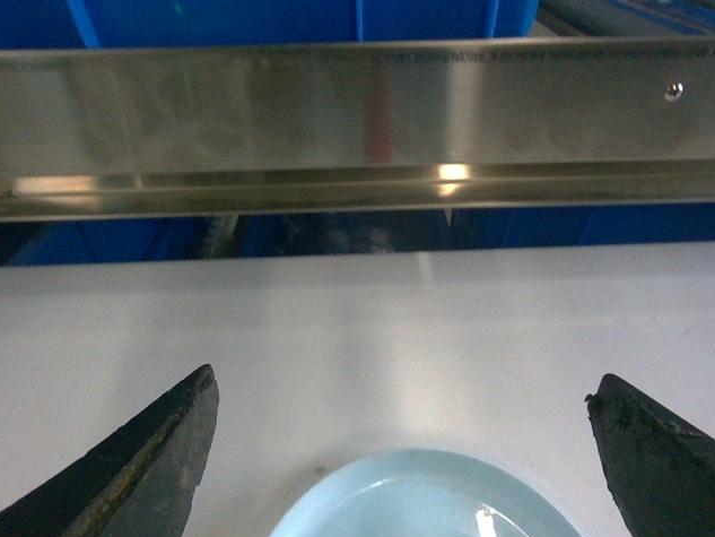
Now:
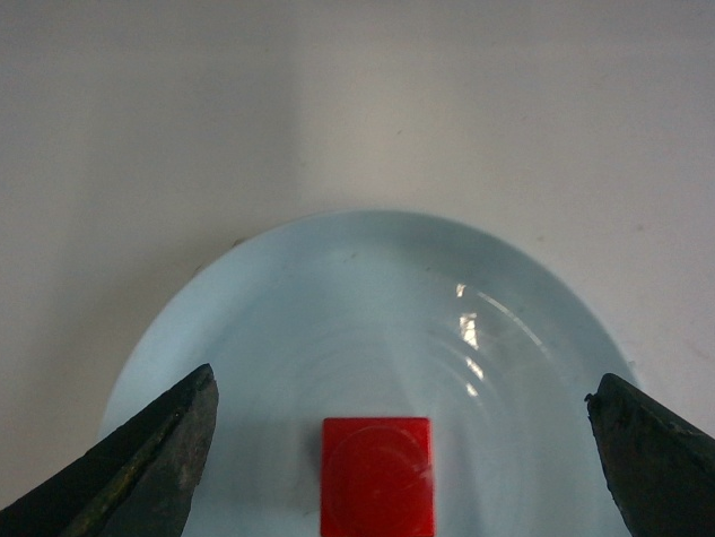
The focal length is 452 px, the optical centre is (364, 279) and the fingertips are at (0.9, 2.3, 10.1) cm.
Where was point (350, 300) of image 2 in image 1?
[400, 515]
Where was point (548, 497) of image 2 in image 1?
out of view
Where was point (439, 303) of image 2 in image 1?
[464, 517]
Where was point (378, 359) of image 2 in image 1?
out of view
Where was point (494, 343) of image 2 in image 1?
out of view
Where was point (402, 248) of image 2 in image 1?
[434, 475]
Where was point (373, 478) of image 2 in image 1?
out of view
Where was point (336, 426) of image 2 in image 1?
out of view
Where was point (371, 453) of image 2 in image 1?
out of view
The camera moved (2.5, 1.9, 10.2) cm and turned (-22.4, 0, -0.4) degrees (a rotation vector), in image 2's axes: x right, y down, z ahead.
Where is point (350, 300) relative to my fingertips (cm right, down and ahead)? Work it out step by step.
In image 1: (400, 515)
Lens distortion: small
Without the rotation = (400, 515) rotated by (22.4, 0, 0.4) degrees = (395, 320)
Disparity in x = 395 - 350 = 45 px
Pixels from centre = 395 - 364 = 31 px
Depth = (focal length * move right - pixels from centre * move ahead) / disparity = (452 * 2.5 - 31 * 10.2) / 45 = (1130 - 316.2) / 45 = 813.8 / 45 = 18.1 cm
Right of the camera = (x - centre x) * depth / focal length = (350 - 364) * 18.1 / 452 = -0.6 cm
Down from the camera = (y - centre y) * depth / focal length = (300 - 279) * 18.1 / 452 = 0.8 cm
Offset = (right, down, depth) - fingertips = (-0.6, 0.8, 18.1) - (0.9, 2.3, 10.1) = (-1.5, -1.5, 8.0) cm
Is that point where the fingertips would close? no
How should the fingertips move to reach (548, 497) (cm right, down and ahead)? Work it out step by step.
In image 1: out of view, so can't triangulate
Depth ~ 15.4 cm
Right of the camera = (x - centre x) * depth / focal length = (548 - 364) * 15.4 / 452 = 6.3 cm
Down from the camera = (y - centre y) * depth / focal length = (497 - 279) * 15.4 / 452 = 7.4 cm
Offset = (right, down, depth) - fingertips = (6.3, 7.4, 15.4) - (0.9, 2.3, 10.1) = (5.4, 5.1, 5.3) cm
Is that point where the fingertips would close? no
